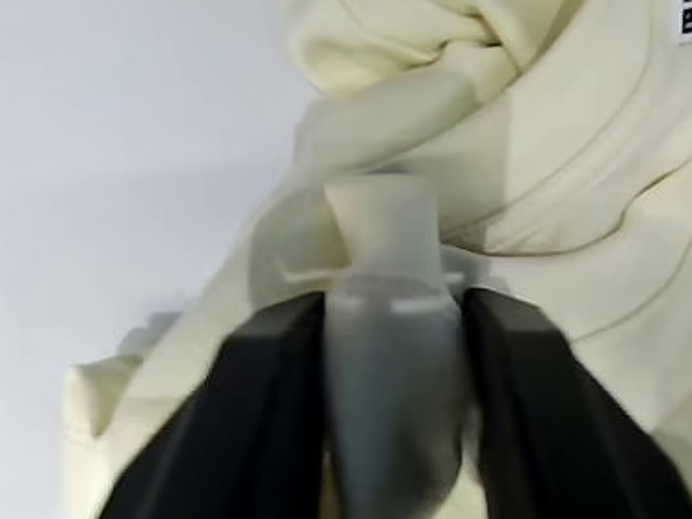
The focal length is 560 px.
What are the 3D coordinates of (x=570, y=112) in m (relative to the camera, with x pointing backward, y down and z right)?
(-0.121, -0.033, 0.049)

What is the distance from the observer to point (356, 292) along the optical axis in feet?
0.28

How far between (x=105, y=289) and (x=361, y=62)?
0.276 feet

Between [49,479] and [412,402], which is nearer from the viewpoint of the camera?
[412,402]

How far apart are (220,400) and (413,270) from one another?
3.8 cm

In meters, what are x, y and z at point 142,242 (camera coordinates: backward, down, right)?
(-0.153, -0.004, -0.050)

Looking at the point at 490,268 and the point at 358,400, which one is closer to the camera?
the point at 358,400

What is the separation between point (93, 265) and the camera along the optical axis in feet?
0.50

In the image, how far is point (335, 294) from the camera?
8.5cm

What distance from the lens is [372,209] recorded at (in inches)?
4.00

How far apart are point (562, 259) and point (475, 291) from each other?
39 mm

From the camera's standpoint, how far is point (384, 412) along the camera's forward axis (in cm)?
7.8

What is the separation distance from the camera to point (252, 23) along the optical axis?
0.17 m

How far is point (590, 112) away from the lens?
121 millimetres

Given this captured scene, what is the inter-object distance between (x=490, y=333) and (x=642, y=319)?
0.221 feet

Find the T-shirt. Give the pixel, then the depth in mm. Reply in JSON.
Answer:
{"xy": [644, 196], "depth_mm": 123}

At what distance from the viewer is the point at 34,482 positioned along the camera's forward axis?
13.7 centimetres
